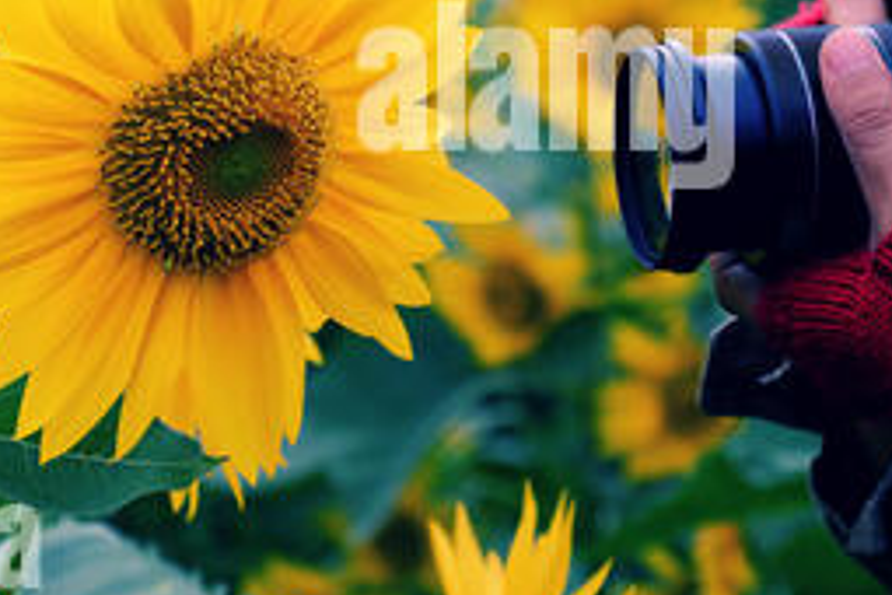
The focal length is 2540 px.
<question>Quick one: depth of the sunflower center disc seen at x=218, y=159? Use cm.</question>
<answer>67.3 cm</answer>
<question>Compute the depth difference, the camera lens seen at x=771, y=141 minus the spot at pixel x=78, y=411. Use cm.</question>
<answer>9.8 cm</answer>
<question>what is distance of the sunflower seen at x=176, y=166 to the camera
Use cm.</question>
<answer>66.5 cm</answer>
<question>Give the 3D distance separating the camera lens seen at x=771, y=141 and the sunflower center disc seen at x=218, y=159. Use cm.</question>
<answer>16.6 cm</answer>
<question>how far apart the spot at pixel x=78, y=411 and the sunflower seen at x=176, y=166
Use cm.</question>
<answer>7.0 cm</answer>
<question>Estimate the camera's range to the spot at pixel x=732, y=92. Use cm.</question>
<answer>73.8 cm</answer>
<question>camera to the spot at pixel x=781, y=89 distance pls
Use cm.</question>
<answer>74.0 cm</answer>
